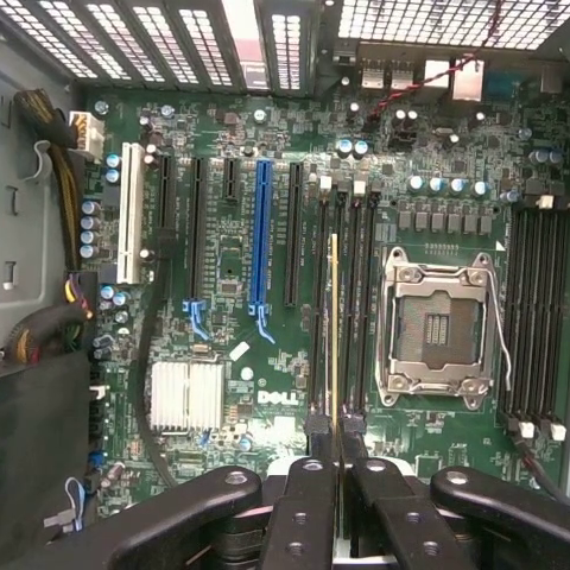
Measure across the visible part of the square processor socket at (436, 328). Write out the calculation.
Actual span ≈ 8.3 cm
Edges: (434, 394), (439, 266)
Span in the image = sqrt((439 - 434)^2 + (394 - 266)^2) = 128 px
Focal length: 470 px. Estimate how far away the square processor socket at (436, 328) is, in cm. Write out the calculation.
Distance from the camera = focal length * actual span / span in the image = 470 * 8.3 / 128 = 30.5 cm
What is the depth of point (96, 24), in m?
0.216
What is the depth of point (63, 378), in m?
0.249
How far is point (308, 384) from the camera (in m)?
0.305
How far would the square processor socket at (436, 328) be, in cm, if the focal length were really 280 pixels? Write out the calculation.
Distance from the camera = focal length * actual span / span in the image = 280 * 8.3 / 128 = 18.2 cm
